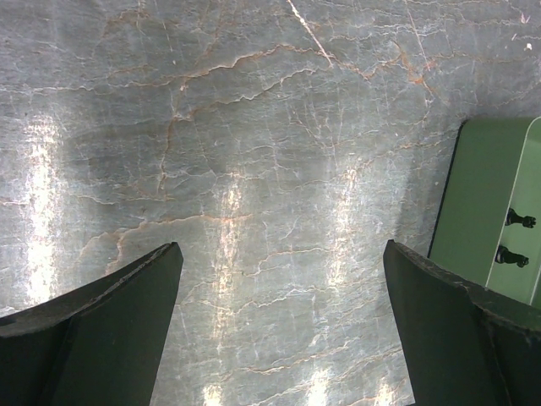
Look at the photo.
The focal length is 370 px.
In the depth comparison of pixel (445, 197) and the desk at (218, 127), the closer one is the desk at (218, 127).
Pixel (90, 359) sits 8 cm from the camera.
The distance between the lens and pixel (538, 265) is 39 cm.
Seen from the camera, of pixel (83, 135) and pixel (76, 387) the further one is pixel (83, 135).
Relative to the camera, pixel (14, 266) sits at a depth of 20 cm.
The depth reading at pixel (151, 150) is 21 cm.
